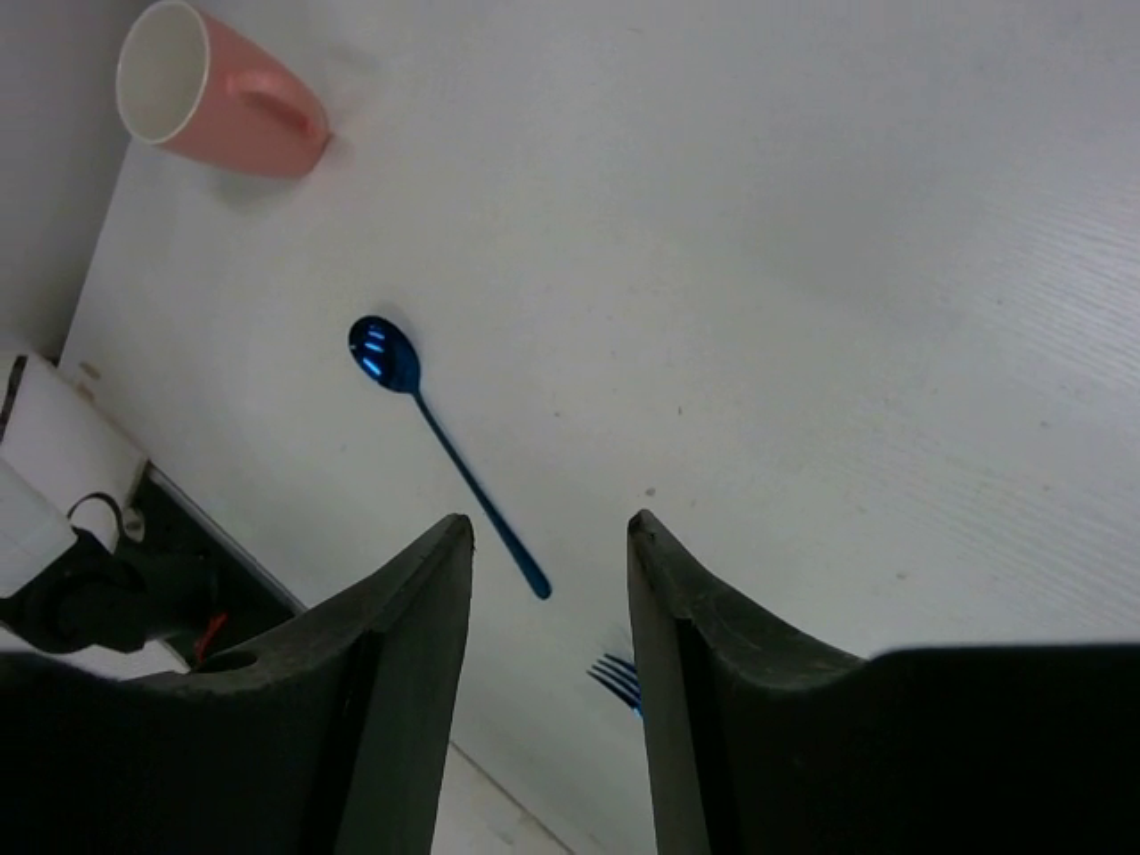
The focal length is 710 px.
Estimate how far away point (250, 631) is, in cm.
51.1
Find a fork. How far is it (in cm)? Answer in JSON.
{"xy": [615, 672], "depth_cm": 39.1}
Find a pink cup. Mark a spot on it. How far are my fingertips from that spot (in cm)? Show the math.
Where the fingertips would meet: at (548, 523), depth ≈ 14.9 cm
Pink cup: at (200, 98), depth ≈ 38.7 cm
Forward = object depth − fingertip depth = 38.7 − 14.9 = 23.8 cm
Right of the fingertips ≈ -20.2 cm
Down from the fingertips ≈ -20.5 cm
Straight-line distance = √(forward² + right² + down²) = √(23.8² + (-20.2)² + (-20.5)²) = 37.3 cm
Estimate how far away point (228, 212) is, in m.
0.523
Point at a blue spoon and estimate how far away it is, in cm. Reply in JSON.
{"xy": [382, 348], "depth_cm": 43.2}
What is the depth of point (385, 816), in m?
0.080
